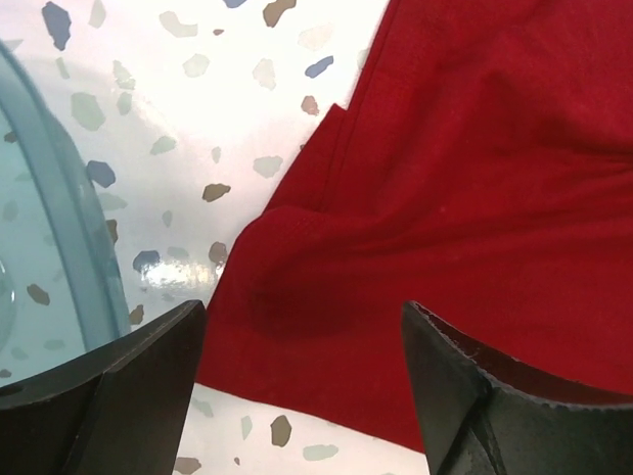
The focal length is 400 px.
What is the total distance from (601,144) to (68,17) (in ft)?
0.916

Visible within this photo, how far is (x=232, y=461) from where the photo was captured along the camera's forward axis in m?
0.234

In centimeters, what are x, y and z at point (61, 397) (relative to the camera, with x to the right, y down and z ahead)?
(-4.3, 2.7, 6.7)

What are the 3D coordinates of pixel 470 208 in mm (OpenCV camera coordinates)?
(84, -16, 215)

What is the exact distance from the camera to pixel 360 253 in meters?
0.213

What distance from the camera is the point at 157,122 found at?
0.205 m

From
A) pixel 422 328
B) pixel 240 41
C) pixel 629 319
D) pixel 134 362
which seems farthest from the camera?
pixel 629 319

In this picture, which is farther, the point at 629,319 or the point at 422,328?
the point at 629,319

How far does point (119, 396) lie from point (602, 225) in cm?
24.5

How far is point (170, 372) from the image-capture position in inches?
4.42

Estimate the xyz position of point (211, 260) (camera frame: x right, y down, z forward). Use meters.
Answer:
(-0.057, 0.013, 0.216)

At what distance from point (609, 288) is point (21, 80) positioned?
0.948ft

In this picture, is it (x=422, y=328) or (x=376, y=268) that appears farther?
(x=376, y=268)

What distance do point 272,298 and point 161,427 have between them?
4.49 inches

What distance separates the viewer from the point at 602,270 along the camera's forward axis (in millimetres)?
221

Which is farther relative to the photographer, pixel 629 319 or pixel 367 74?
pixel 629 319

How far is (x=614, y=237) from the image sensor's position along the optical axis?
21.8 centimetres

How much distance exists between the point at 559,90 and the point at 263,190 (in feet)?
0.532

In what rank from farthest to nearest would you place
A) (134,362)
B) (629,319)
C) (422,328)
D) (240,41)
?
(629,319) > (240,41) > (422,328) > (134,362)

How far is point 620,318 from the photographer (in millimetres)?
225

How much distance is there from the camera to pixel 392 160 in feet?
0.686

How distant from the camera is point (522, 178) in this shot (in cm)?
21.3

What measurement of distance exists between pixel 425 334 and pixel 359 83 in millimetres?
140
